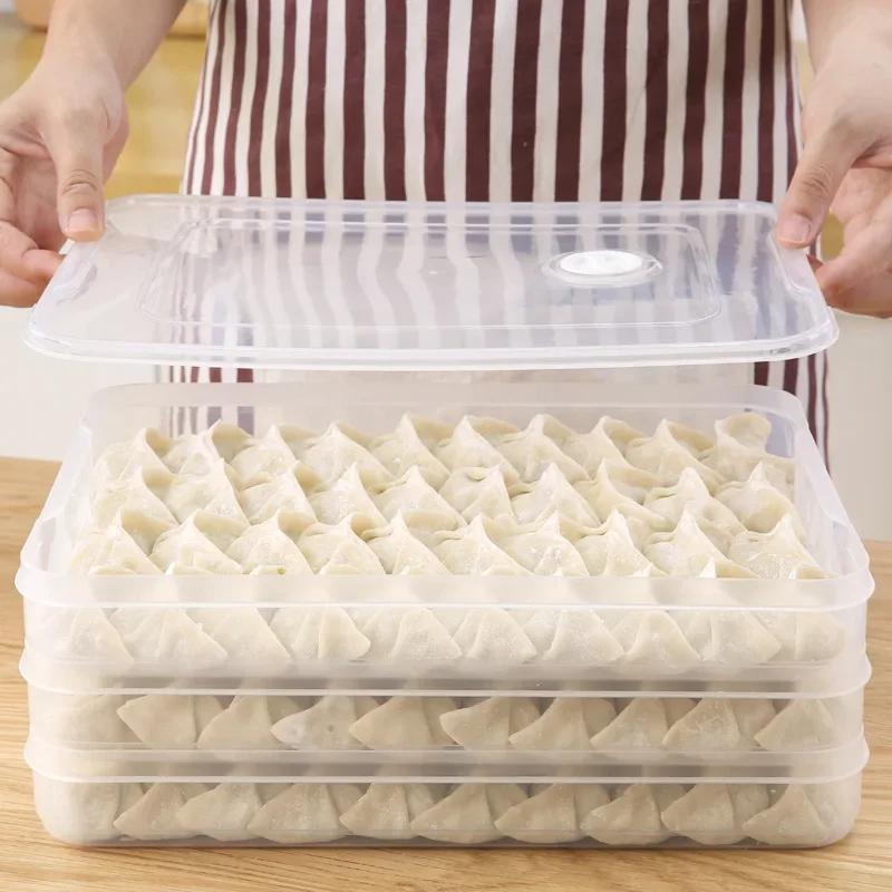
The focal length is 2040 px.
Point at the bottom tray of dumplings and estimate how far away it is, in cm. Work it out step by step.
Location: (447, 815)
Edge pixels: (40, 815), (854, 815)
Apparent size = 854 - 40 = 814 px
Actual size ≈ 31.8 cm
Distance from the camera = focal length · actual size / apparent size = 2040 · 31.8 / 814 = 79.7 cm
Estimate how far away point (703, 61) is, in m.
1.206
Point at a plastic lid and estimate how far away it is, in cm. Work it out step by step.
Location: (433, 285)
Edge pixels: (48, 291), (817, 291)
Apparent size = 817 - 48 = 769 px
Actual size ≈ 34.2 cm
Distance from the camera = focal length · actual size / apparent size = 2040 · 34.2 / 769 = 90.7 cm
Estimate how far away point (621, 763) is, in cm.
79.4
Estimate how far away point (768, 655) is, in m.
0.774
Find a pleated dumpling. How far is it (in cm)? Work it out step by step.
Location: (552, 814)
Edge pixels: (502, 832), (607, 794)
Apparent size = √((607 - 502)² + (832 - 794)²) = 112 px
Actual size ≈ 4.4 cm
Distance from the camera = focal length · actual size / apparent size = 2040 · 4.4 / 112 = 80.1 cm
